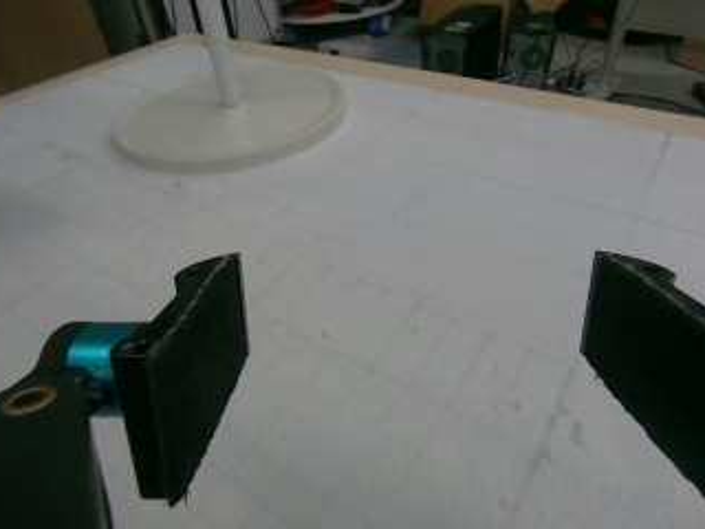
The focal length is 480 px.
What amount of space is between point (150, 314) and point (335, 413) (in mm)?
120

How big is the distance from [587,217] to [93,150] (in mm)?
393

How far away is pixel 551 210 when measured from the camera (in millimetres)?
301

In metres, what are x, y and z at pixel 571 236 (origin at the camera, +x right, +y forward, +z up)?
(0.130, 0.280, 0.016)

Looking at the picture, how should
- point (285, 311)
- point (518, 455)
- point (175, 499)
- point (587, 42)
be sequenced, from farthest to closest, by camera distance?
point (587, 42), point (285, 311), point (518, 455), point (175, 499)

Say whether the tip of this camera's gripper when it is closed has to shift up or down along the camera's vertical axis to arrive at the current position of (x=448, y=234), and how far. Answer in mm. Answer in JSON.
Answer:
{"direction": "up", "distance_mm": 25}

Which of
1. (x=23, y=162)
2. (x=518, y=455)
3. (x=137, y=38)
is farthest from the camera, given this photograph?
(x=137, y=38)

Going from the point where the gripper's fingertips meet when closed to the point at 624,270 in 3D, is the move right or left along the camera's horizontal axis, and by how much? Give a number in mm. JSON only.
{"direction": "right", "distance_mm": 40}

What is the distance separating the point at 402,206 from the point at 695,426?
255mm

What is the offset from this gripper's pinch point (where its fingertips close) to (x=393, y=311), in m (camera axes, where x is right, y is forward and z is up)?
(0.009, 0.134, -0.018)

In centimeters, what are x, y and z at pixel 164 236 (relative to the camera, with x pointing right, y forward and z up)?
(-12.1, 31.0, 1.8)

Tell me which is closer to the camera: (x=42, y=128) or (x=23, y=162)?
(x=23, y=162)

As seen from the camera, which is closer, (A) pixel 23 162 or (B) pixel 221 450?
(B) pixel 221 450

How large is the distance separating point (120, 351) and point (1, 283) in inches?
11.14

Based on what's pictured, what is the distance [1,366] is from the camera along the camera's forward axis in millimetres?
238

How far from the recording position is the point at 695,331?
71mm

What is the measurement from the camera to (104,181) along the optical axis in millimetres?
373

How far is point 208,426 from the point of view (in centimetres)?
8.3

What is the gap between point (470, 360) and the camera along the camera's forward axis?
22.0 cm

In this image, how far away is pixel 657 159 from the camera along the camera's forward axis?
0.339 meters

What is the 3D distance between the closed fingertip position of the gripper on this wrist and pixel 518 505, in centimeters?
11.0

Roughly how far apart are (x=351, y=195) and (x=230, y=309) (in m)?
0.242

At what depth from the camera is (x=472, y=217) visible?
30.2 centimetres

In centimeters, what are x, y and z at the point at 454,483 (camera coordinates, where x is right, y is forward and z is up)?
(3.9, 17.8, -8.2)

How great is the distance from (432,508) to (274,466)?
63 mm

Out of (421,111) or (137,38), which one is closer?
(421,111)

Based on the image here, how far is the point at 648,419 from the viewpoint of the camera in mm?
83
